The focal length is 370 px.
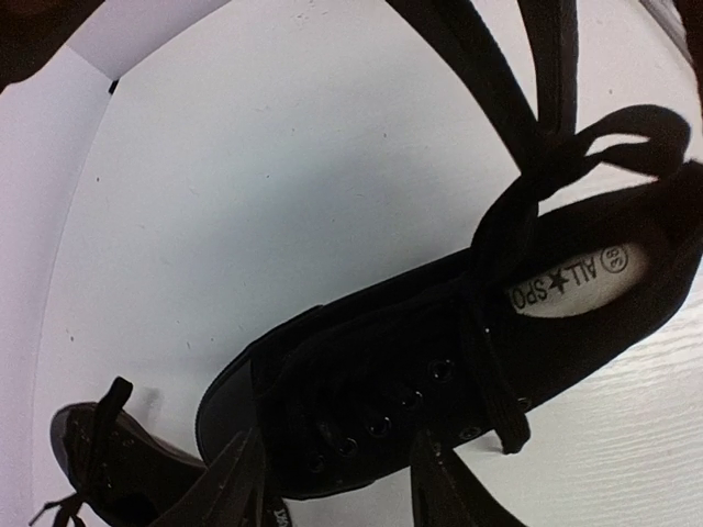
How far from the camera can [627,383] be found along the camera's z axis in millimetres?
127

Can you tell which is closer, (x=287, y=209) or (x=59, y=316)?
(x=287, y=209)

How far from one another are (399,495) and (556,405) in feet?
0.281

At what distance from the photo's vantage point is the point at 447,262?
15.2 cm

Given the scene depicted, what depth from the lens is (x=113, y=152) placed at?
437 mm

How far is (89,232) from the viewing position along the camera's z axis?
15.35 inches

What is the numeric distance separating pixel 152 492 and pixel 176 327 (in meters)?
0.130

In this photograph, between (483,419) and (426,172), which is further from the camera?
(426,172)

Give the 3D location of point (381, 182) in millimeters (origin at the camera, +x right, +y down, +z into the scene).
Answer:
(24, -44, 221)

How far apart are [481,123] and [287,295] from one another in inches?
6.18

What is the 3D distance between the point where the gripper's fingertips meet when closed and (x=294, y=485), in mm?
67

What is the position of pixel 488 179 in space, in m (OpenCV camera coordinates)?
(0.080, -0.042, 0.191)

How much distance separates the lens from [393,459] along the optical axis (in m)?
0.127

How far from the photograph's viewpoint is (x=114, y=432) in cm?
20.0

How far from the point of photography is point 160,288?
0.283 metres

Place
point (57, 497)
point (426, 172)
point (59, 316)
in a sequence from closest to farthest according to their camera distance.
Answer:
point (426, 172)
point (57, 497)
point (59, 316)

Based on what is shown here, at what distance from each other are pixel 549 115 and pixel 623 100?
0.156m

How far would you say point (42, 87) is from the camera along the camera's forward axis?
444 mm

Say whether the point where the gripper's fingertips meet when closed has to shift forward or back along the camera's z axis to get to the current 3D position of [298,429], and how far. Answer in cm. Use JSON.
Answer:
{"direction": "forward", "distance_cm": 4.8}

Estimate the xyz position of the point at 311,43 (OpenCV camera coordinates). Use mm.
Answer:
(-28, -198, 309)

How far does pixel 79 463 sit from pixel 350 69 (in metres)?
0.368

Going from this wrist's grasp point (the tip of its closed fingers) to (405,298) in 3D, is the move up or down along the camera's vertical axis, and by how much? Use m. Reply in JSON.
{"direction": "up", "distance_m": 0.035}

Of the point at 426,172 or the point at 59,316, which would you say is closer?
the point at 426,172

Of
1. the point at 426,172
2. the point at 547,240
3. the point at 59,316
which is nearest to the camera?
the point at 547,240

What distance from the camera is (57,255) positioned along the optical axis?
1.404ft

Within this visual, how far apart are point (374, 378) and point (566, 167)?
0.095 m

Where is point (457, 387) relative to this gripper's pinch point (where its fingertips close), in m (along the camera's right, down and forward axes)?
(0.039, -0.008, 0.024)
